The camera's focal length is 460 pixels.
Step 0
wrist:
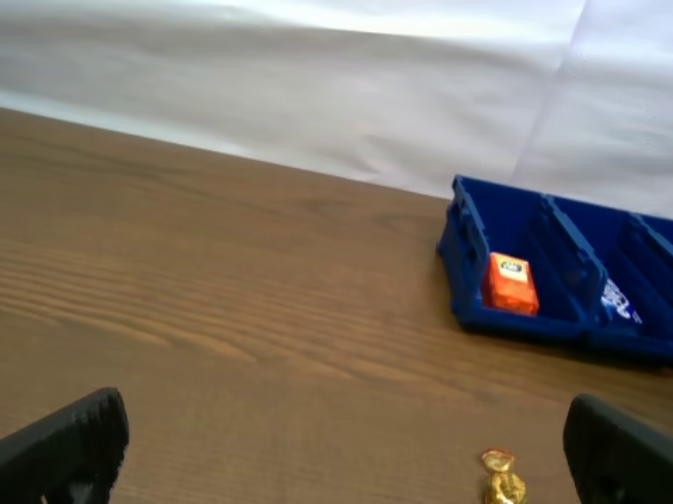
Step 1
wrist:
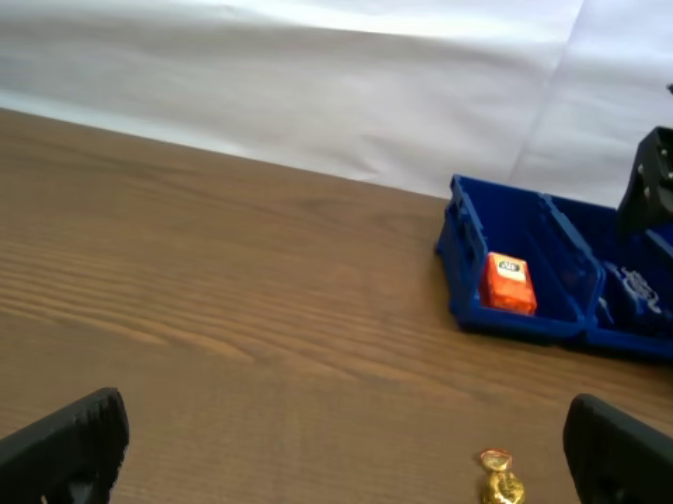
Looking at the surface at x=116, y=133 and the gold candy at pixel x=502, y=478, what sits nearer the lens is the gold candy at pixel x=502, y=478.
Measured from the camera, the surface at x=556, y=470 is 28.9 cm away.
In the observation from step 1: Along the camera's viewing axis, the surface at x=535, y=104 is 53.8 cm out.
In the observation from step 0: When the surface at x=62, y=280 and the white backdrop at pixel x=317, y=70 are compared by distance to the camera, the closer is the surface at x=62, y=280.
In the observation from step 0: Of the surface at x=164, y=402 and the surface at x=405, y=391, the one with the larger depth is the surface at x=405, y=391.
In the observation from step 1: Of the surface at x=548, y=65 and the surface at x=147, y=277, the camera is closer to the surface at x=147, y=277.
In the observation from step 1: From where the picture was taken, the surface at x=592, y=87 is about 52.6 cm away.
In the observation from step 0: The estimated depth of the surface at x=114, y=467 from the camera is 9.7 cm.
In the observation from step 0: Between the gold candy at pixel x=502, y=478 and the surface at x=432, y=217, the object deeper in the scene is the surface at x=432, y=217.
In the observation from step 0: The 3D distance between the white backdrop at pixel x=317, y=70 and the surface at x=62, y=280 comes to 36.5 cm.
